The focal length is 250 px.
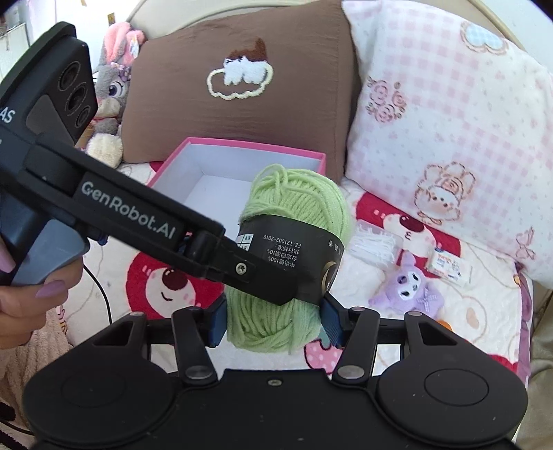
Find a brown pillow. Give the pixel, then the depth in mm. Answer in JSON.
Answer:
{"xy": [235, 86], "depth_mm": 425}

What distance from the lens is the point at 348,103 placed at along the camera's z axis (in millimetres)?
411

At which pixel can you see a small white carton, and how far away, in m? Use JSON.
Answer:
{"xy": [447, 266], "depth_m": 0.366}

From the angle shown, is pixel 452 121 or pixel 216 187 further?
pixel 216 187

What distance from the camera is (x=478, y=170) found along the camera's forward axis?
12.47 inches

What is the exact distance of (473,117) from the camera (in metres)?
0.27

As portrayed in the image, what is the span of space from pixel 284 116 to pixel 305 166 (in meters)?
0.10

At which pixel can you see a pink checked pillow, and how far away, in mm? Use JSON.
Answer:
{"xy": [449, 114], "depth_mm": 293}

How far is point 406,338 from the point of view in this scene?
0.07 metres

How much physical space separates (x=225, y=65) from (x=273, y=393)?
1.746 ft

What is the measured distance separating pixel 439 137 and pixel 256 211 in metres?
0.36

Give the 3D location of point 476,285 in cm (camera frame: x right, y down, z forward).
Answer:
(36.3, 8.1, 35.1)

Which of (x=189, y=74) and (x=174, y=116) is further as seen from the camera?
(x=174, y=116)

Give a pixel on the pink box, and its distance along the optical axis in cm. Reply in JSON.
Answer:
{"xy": [241, 143], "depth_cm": 45.3}

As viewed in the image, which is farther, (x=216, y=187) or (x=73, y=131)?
(x=216, y=187)

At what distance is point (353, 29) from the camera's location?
30.6 cm

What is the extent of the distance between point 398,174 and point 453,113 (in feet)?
0.51

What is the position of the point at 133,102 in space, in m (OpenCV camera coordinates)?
(-0.387, -0.378, 0.561)

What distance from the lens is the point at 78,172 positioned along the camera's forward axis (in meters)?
0.06

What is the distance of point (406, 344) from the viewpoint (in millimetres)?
71

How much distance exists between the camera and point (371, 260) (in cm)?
40.4

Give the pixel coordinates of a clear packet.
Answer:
(374, 248)

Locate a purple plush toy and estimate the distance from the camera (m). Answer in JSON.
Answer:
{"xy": [408, 290], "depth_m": 0.340}
